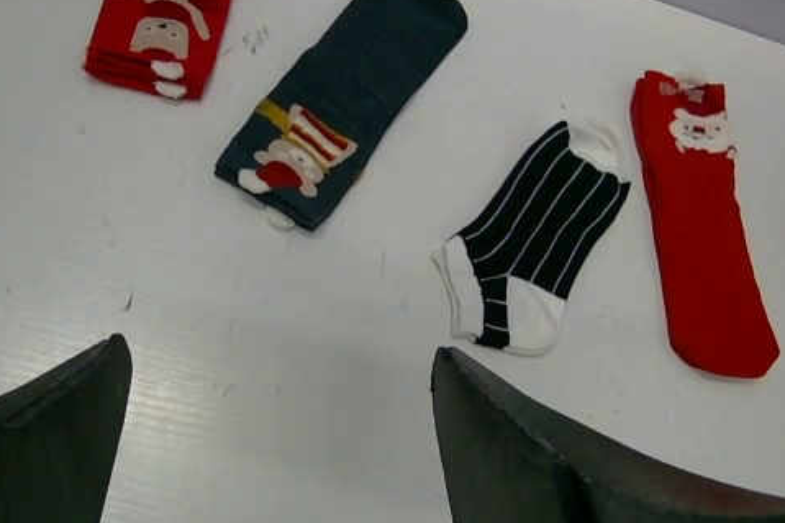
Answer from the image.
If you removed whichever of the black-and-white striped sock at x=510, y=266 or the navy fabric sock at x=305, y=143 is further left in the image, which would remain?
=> the black-and-white striped sock
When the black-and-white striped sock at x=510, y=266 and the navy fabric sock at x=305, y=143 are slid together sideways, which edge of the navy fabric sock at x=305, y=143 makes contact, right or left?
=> right
